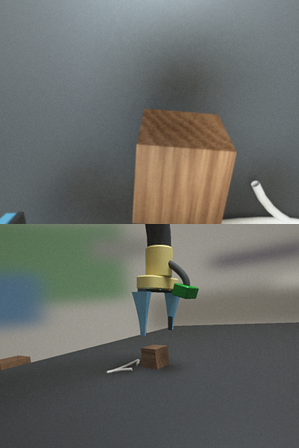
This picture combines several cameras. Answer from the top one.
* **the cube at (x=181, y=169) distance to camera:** 119 mm
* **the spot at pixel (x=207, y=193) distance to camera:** 123 mm
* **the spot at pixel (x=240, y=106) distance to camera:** 153 mm
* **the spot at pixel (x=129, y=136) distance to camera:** 164 mm
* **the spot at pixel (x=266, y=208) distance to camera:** 173 mm
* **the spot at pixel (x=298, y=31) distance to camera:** 135 mm
